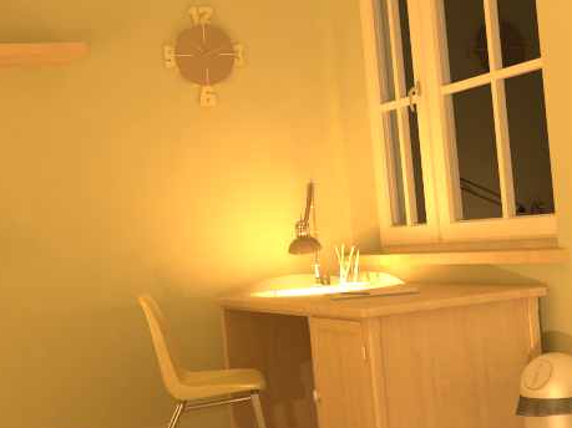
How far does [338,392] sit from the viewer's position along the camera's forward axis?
3627 mm

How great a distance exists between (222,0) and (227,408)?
1779 millimetres

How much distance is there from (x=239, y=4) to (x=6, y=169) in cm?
126

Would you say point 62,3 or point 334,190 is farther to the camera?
point 334,190

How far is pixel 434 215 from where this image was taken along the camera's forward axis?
455 centimetres

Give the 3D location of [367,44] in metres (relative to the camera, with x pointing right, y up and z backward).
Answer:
(0.36, 0.76, -4.97)

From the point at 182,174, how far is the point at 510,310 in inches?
66.4

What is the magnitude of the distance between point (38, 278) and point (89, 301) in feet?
0.76

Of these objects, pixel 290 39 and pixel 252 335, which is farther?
pixel 290 39

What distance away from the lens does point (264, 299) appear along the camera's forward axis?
426 cm

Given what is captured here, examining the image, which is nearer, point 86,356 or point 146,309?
point 146,309

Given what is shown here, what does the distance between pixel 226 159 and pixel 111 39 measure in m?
0.71

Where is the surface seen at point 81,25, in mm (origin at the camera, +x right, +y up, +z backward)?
(-851, 786, -4590)

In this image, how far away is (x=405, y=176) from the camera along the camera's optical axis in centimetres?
477

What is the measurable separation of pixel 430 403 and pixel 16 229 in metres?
1.89

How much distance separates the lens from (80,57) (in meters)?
4.39

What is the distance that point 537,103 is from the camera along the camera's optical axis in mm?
3905

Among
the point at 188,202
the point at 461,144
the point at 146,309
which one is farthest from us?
the point at 188,202

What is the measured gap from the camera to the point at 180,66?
4.73 m

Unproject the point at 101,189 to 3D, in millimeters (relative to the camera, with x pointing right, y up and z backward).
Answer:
(-768, 101, -4591)

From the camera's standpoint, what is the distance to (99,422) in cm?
454

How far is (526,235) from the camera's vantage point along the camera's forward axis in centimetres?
398

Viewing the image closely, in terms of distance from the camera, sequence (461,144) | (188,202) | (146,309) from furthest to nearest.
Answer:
(188,202) → (461,144) → (146,309)
